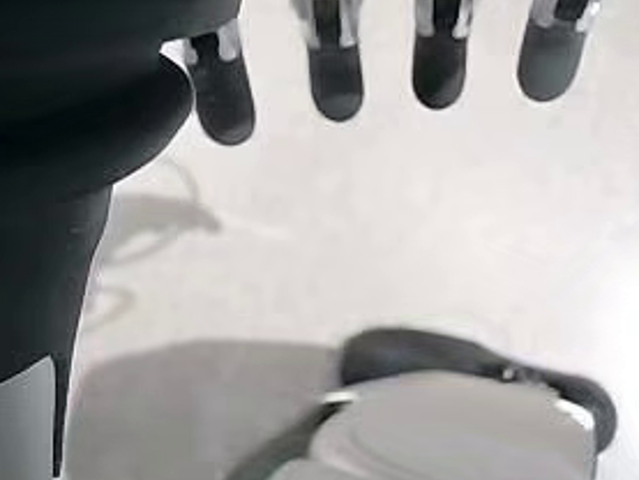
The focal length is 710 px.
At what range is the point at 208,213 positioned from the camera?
0.552 metres

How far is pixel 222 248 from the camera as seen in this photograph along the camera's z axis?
0.547m

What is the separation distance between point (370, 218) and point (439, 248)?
5.6 cm

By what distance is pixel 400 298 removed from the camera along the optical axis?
51.4 centimetres

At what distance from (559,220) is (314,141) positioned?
0.191 meters

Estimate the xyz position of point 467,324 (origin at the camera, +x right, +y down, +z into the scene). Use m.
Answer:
(0.106, 0.061, 0.501)

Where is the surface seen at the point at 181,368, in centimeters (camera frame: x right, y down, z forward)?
(-10.1, 9.5, 54.6)

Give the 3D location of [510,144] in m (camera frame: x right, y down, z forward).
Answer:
(0.141, -0.070, 0.505)

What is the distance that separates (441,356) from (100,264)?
270 millimetres

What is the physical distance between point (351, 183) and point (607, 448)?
0.259 meters

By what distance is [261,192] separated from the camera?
54.4cm

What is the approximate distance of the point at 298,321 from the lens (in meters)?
0.529

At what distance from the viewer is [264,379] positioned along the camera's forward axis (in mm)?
532

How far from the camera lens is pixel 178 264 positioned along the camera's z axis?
553 mm

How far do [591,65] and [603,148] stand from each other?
6.2 centimetres

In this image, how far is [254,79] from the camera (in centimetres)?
55.4

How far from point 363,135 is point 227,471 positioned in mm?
266

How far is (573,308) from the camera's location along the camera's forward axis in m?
0.485
